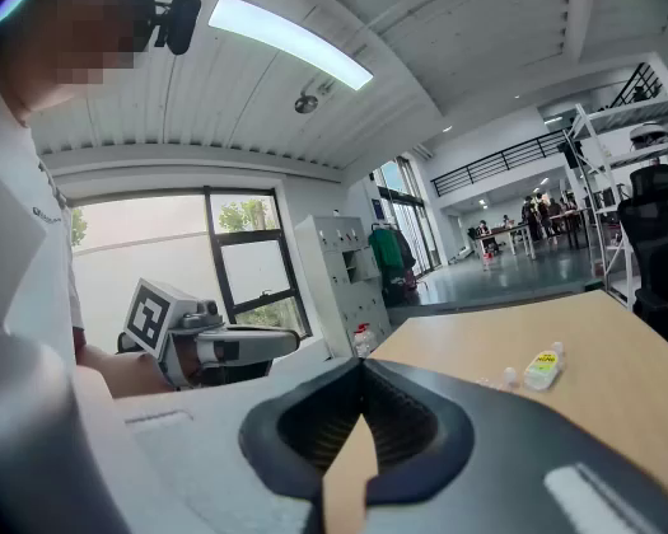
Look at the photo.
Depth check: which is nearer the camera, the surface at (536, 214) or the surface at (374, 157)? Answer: Looking at the surface at (536, 214) and the surface at (374, 157), what sits nearer the lens is the surface at (374, 157).
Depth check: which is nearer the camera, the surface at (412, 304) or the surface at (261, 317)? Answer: Looking at the surface at (412, 304) and the surface at (261, 317), what sits nearer the lens is the surface at (261, 317).
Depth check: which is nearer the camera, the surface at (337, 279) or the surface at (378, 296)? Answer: Looking at the surface at (337, 279) and the surface at (378, 296), what sits nearer the lens is the surface at (337, 279).
